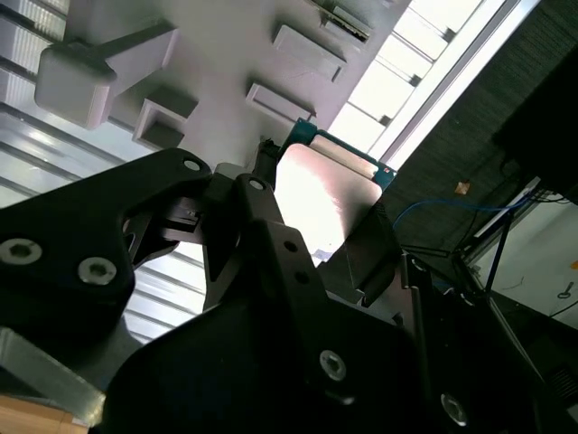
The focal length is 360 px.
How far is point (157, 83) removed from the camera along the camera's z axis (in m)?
0.288

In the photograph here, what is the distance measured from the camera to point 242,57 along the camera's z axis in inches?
10.93

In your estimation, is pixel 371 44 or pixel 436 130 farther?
pixel 436 130

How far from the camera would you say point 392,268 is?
0.415 ft

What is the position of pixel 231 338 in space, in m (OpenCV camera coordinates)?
(-0.011, 0.024, 0.069)

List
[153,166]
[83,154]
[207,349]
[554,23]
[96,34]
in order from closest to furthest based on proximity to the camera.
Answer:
[207,349]
[153,166]
[96,34]
[83,154]
[554,23]

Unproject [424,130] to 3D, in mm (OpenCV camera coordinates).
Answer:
(121, -74, 315)

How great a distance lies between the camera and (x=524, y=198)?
103.0 centimetres

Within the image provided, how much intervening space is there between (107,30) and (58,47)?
13.8 centimetres

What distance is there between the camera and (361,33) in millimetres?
247

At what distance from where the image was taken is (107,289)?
0.205 ft

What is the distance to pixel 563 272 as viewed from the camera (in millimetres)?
1339

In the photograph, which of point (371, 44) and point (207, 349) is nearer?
point (207, 349)

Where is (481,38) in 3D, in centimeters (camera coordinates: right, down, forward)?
(15.0, -13.6, 27.4)

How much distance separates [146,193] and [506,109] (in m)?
1.313

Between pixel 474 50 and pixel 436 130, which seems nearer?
pixel 474 50

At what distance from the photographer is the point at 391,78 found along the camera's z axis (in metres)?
0.291

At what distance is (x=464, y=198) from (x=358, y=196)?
4.339ft

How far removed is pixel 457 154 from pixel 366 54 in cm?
107.9

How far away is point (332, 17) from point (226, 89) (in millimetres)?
100

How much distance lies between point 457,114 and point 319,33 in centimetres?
103.5

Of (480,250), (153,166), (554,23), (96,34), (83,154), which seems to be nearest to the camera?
(153,166)

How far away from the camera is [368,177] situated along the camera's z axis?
15.1 cm
